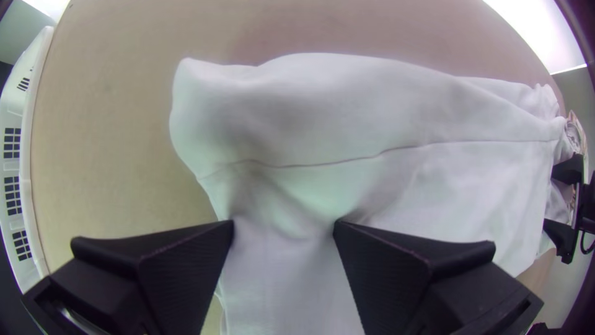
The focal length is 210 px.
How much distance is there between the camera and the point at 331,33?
117mm

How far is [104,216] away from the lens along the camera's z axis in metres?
0.120

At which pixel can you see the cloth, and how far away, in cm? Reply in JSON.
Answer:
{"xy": [297, 193], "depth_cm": 11.2}

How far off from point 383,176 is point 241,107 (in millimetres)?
85

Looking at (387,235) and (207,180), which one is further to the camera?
(207,180)

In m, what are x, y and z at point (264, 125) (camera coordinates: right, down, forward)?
(-0.009, -0.023, 0.106)

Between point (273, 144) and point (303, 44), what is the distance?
0.226 feet

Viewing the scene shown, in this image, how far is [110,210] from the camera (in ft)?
0.393

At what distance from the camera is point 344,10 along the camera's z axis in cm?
11.6

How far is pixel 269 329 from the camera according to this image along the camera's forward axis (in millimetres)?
115

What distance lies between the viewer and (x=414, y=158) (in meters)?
0.111

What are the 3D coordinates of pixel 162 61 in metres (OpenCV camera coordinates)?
(-0.082, -0.076, 0.116)

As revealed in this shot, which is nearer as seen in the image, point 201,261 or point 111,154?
point 201,261

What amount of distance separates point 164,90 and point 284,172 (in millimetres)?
94

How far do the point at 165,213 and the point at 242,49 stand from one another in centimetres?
11.4

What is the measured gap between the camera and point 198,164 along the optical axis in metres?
0.113

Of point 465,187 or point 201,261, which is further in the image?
point 465,187

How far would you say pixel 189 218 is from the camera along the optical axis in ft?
0.398
